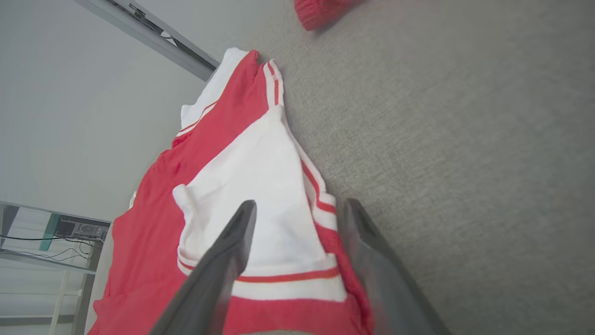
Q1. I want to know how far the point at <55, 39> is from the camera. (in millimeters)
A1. about 476 millimeters

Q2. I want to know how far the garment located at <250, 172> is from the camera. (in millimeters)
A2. about 151 millimeters

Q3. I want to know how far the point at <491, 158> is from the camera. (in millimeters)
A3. about 78 millimeters

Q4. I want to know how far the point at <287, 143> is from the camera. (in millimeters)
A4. about 137 millimeters

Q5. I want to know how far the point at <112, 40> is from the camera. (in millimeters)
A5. about 513 millimeters

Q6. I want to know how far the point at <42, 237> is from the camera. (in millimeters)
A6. about 1044 millimeters

